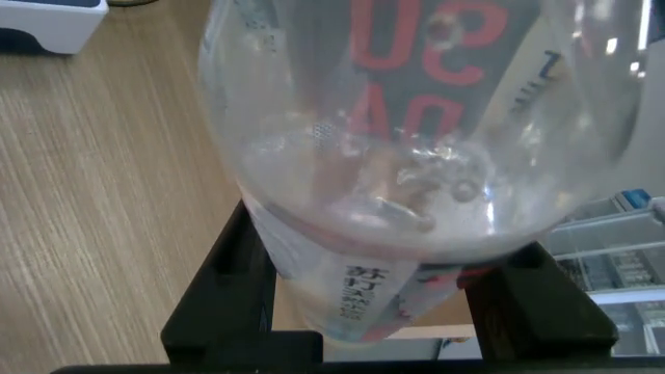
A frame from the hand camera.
The spot at pixel (117,319) is at a depth of 26 centimetres.
Between the spot at pixel (180,175) and the spot at pixel (200,210), the distance is 4 centimetres.
The picture puts the spot at pixel (125,233) at a depth of 28 centimetres.
From where the picture was taken, the spot at pixel (44,132) is about 25 centimetres away.
Seen from the camera, the spot at pixel (18,100) lies at a depth of 24 centimetres.
The camera depth at the spot at pixel (200,210) is 34 centimetres.
Seen from the camera, the spot at pixel (135,88) lies at a depth of 32 centimetres.
